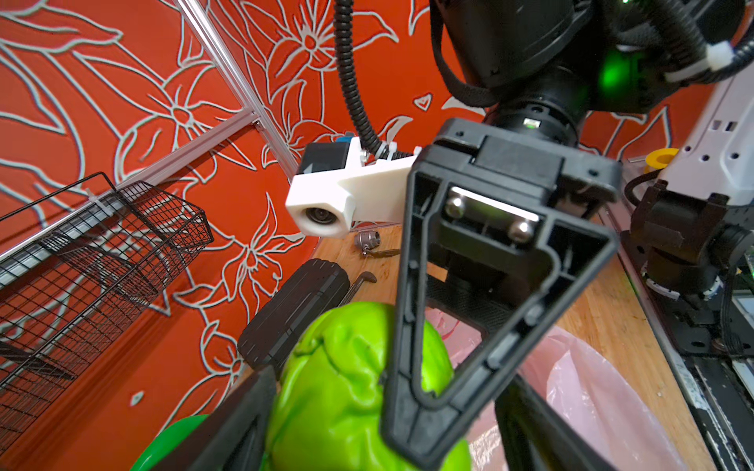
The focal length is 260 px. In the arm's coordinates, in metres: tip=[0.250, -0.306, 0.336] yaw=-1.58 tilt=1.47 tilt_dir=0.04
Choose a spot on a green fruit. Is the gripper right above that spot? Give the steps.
Green fruit: at (323, 430)
Going straight down, the gripper lands at: (381, 379)
Gap right in the picture: about -0.009 m
Gap up in the picture: about -0.020 m
Picture right, in the arm's axes = (cos(yaw), sin(yaw)) = (cos(-1.58), sin(-1.58)) = (-0.009, -1.000)
Picture up, in the arm's axes = (-sin(yaw), cos(yaw)) = (1.000, -0.009)
Move = gap right * picture right + gap up * picture up = -0.009 * (-0.009, -1.000) + (-0.020) * (1.000, -0.009) = (-0.020, 0.009) m
Target = tip + move = (0.250, -0.306) + (-0.020, 0.009) = (0.230, -0.297) m
Length of the move = sqrt((-0.020)^2 + 0.009^2) = 0.022 m
Lined up (within 0.02 m)? 0.022 >= 0.02, so no
